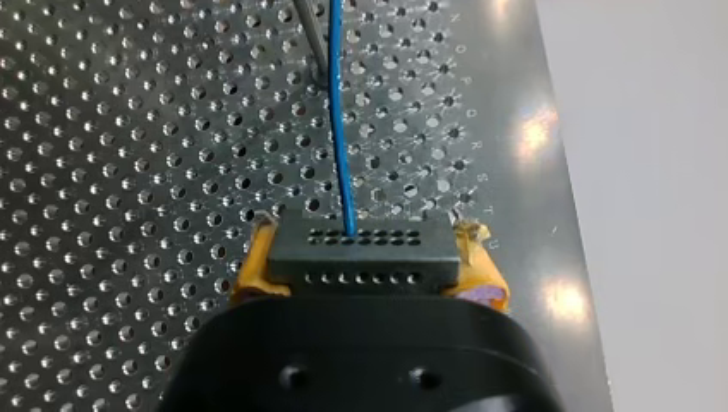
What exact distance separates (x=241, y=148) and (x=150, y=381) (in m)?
0.15

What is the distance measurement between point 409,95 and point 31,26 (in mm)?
246

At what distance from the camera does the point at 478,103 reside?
31.2 cm

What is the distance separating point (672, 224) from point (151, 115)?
0.32 m

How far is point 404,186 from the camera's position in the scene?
1.012 feet

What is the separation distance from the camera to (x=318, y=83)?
0.32 m

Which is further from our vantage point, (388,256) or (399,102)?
(399,102)

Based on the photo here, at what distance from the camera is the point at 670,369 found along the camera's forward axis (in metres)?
0.29

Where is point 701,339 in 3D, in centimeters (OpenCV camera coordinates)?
(19.4, 7.3, 29.5)

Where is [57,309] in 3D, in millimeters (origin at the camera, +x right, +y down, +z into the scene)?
(-184, 59, 313)

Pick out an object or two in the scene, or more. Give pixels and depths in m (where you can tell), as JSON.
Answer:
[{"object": "blue cable", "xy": [340, 129]}, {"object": "connector", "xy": [361, 254], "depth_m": 0.115}]

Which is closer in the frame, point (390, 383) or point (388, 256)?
point (390, 383)

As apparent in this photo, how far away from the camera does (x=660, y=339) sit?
0.29m

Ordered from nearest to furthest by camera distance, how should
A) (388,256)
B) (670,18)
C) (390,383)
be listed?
(390,383) < (388,256) < (670,18)

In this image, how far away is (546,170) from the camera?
30.6 centimetres

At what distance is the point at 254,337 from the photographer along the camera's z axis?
7.8 cm

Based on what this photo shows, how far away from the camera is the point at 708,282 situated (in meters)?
0.30

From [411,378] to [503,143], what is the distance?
258 millimetres
